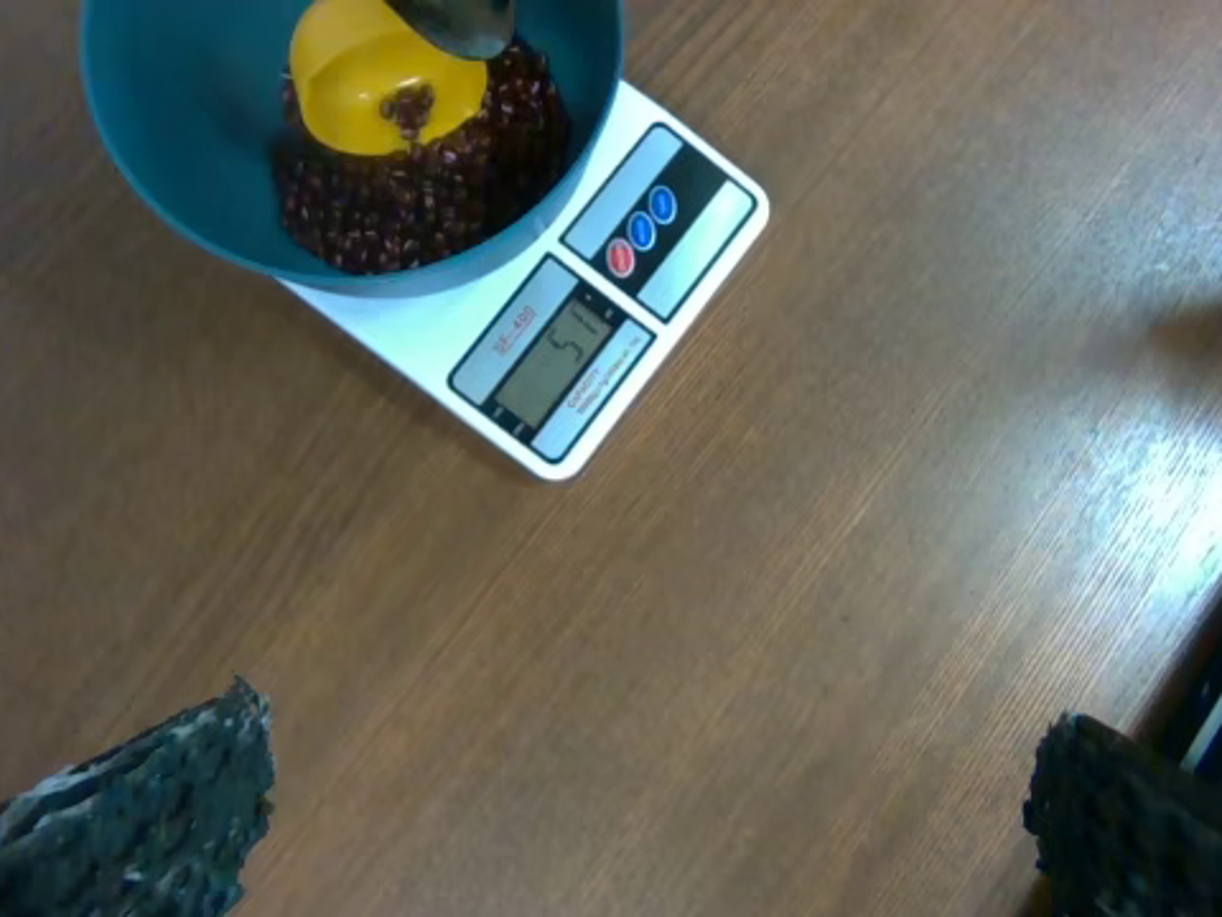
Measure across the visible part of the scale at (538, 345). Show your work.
Actual span ≈ 15.3 cm
Opposite edges: (424, 392), (647, 98)
Span in pixels = √((647 - 424)² + (392 - 98)²) = 369 px
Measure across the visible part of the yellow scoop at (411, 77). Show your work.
Actual span ≈ 6.4 cm
Opposite edges: (294, 77), (484, 77)
Span in pixels = 484 - 294 = 190 px
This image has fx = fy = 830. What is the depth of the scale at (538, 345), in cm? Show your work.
Depth = focal length × actual span / span in pixels = 830 × 15.3 / 369 = 34.4 cm
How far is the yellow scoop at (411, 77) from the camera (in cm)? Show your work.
Depth = focal length × actual span / span in pixels = 830 × 6.4 / 190 = 28.0 cm
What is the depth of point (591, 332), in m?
0.333
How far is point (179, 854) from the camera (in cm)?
8.0
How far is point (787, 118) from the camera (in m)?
0.371
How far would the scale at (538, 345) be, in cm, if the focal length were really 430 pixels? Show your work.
Depth = focal length × actual span / span in pixels = 430 × 15.3 / 369 = 17.8 cm
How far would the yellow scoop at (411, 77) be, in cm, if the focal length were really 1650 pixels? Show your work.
Depth = focal length × actual span / span in pixels = 1650 × 6.4 / 190 = 55.6 cm
